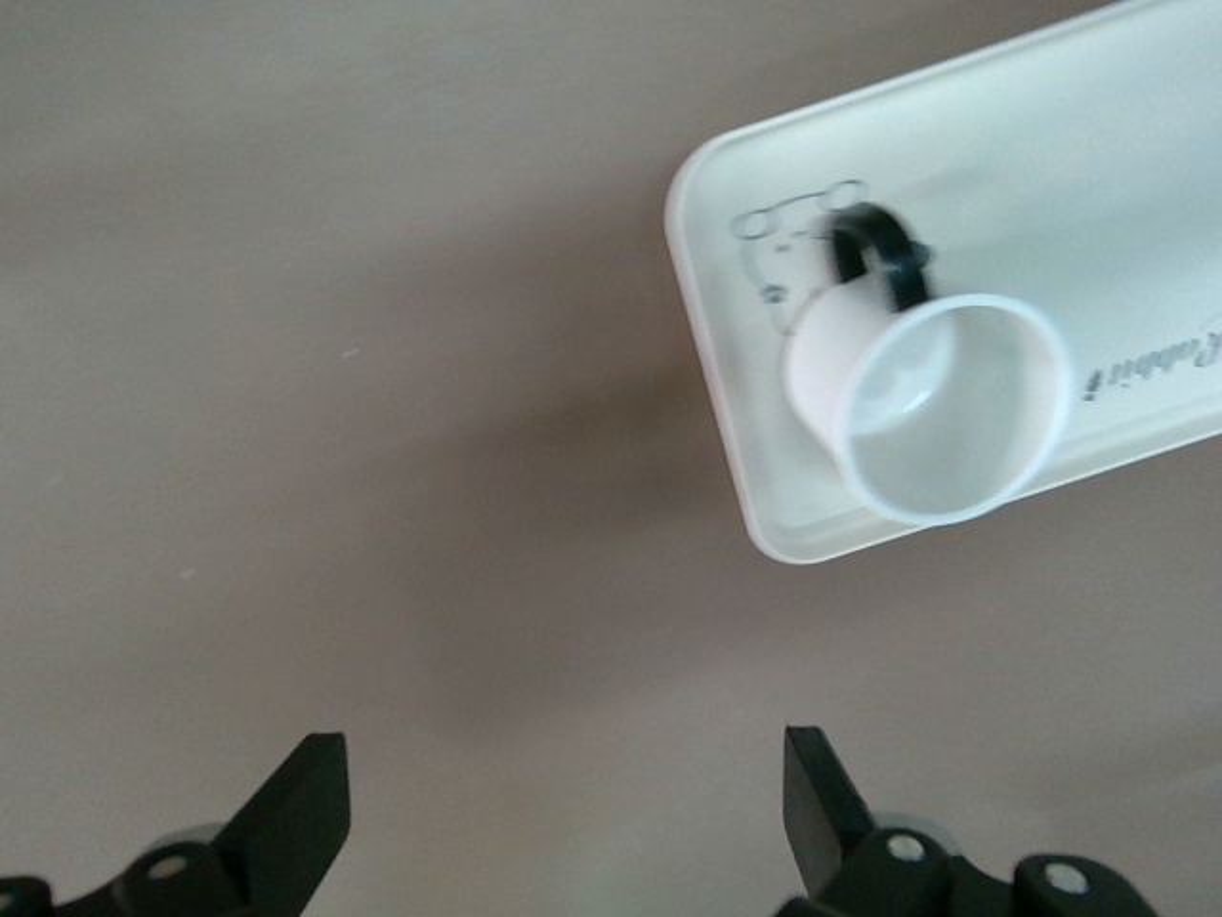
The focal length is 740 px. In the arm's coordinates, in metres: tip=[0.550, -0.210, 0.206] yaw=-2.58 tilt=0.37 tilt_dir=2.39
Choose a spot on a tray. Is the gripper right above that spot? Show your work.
Tray: at (1051, 157)
Going straight down, the gripper lands at: (550, 407)
Error right in the image ≈ 0.232 m
Error up in the image ≈ 0.108 m
Image right, in the arm's axes = (cos(yaw), sin(yaw)) = (cos(-2.58), sin(-2.58)) = (-0.846, -0.533)
Image up, in the arm's axes = (-sin(yaw), cos(yaw)) = (0.533, -0.846)
Move = error right × image right + error up × image up = 0.232 × (-0.846, -0.533) + 0.108 × (0.533, -0.846) = (-0.139, -0.215) m
Target = tip + move = (0.550, -0.210) + (-0.139, -0.215) = (0.411, -0.425) m
Distance to move = √((-0.139)² + (-0.215)²) = 0.256 m
Lined up (within 0.02 m)? 0.256 ≥ 0.02, so no
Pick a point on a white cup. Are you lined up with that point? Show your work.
White cup: at (940, 400)
Going straight down, the gripper lands at: (550, 407)
Error right in the image ≈ 0.195 m
Error up in the image ≈ -0.004 m
Image right, in the arm's axes = (cos(yaw), sin(yaw)) = (cos(-2.58), sin(-2.58)) = (-0.846, -0.533)
Image up, in the arm's axes = (-sin(yaw), cos(yaw)) = (0.533, -0.846)
Move = error right × image right + error up × image up = 0.195 × (-0.846, -0.533) + (-0.004) × (0.533, -0.846) = (-0.167, -0.101) m
Target = tip + move = (0.550, -0.210) + (-0.167, -0.101) = (0.383, -0.311) m
Distance to move = √((-0.167)² + (-0.101)²) = 0.195 m
Lined up (within 0.02 m)? 0.195 ≥ 0.02, so no
